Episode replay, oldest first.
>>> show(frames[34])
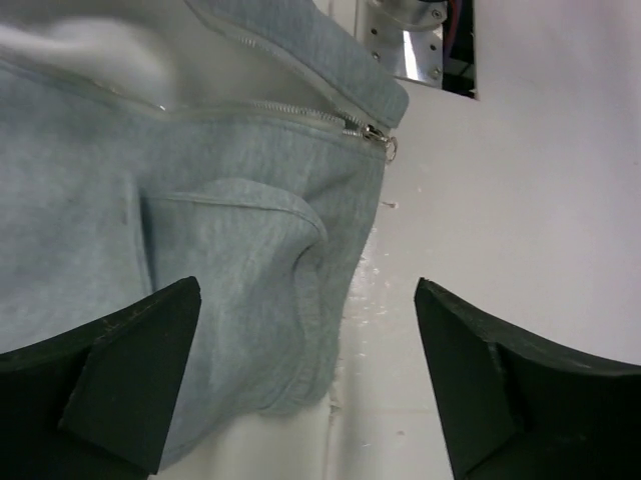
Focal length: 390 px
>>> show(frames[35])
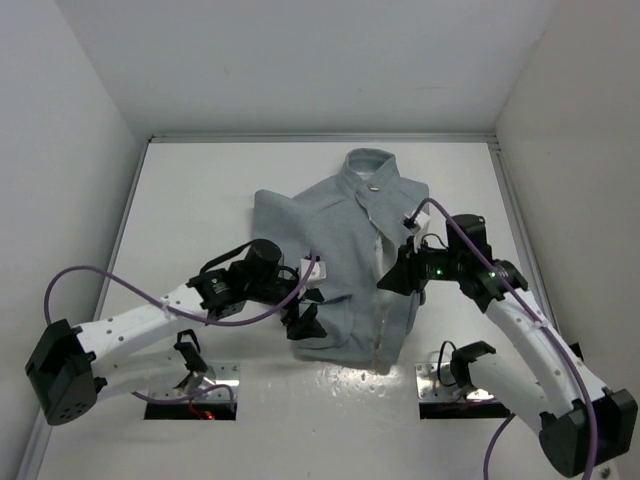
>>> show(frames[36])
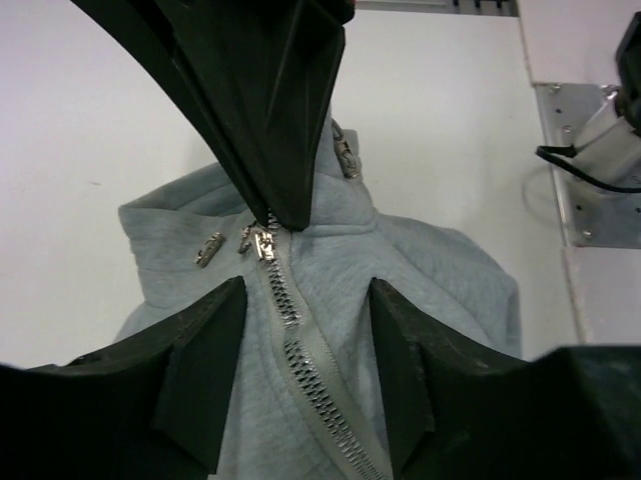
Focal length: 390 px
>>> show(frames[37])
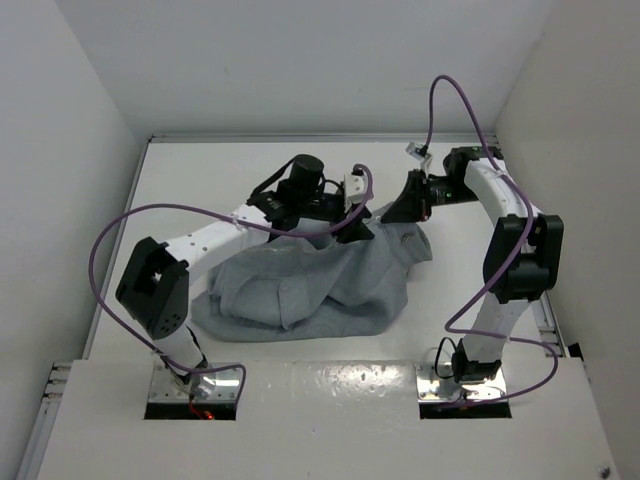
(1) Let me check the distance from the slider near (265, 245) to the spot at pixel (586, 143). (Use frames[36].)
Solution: ~38.5 cm.
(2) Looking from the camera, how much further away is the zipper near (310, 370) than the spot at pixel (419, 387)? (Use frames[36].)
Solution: ~5.5 cm.
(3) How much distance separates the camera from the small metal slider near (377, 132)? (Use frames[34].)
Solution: ~26.5 cm.
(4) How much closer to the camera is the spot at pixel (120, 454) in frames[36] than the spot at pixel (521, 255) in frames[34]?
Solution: 29.0 cm.
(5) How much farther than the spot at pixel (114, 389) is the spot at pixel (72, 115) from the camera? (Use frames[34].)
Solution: ~16.1 cm.
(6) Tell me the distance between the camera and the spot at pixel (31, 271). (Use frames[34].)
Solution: ~21.7 cm.
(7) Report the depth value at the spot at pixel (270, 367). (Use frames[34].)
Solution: ~23.5 cm.
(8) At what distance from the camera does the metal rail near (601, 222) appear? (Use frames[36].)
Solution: ~39.0 cm.
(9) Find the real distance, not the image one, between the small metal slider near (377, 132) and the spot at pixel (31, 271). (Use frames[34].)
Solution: ~22.4 cm.
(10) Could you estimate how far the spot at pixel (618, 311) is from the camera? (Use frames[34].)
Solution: ~37.2 cm.
